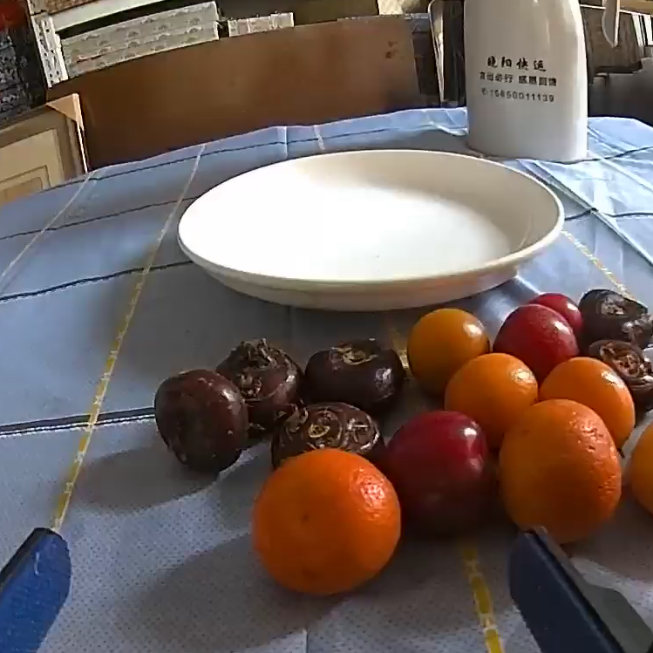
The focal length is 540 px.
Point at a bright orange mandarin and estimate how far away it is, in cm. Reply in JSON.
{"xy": [327, 517], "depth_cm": 14.7}
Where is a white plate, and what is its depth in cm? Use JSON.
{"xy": [365, 229], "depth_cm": 36.7}
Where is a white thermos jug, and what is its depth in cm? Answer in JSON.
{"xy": [525, 44], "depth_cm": 41.5}
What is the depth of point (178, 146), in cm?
119.1
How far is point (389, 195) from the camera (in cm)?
41.7
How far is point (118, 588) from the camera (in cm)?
17.6
